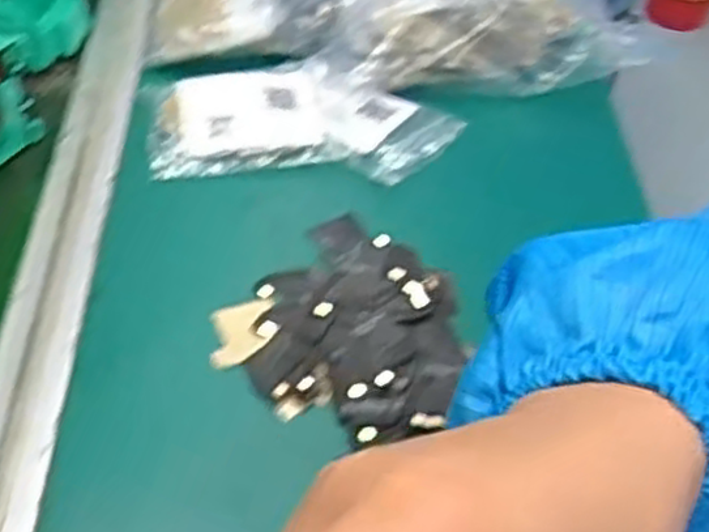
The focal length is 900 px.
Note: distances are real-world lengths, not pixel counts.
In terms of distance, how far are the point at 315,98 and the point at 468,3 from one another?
0.383 ft

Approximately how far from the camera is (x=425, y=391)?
0.423 m

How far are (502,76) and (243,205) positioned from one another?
202 mm

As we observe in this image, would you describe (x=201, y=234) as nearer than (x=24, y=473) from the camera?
No

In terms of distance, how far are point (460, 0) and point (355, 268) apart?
0.669 feet

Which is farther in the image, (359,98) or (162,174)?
(359,98)

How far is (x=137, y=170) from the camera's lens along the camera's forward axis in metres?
0.489

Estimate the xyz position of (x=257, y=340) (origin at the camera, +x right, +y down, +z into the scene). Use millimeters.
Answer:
(-47, 35, 429)

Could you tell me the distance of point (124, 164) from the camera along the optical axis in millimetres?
491

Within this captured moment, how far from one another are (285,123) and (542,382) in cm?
29.2

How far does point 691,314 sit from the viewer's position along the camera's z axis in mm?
261

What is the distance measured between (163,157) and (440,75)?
7.33 inches

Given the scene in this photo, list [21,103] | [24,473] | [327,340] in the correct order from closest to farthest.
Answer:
[24,473], [327,340], [21,103]

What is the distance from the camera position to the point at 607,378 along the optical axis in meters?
0.256

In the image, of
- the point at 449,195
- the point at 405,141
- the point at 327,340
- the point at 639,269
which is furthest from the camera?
the point at 449,195

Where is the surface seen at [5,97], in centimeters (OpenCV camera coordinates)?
(-19.3, -9.3, 47.4)

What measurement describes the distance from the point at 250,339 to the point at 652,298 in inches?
8.24

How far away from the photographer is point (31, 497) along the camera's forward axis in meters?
0.364

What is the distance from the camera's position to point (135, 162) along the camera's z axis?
1.613 ft

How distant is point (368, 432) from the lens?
0.405 meters

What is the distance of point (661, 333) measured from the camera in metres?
0.259

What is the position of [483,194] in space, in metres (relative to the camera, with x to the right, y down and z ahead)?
(0.087, -0.050, 0.629)

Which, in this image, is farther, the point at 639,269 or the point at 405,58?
the point at 405,58
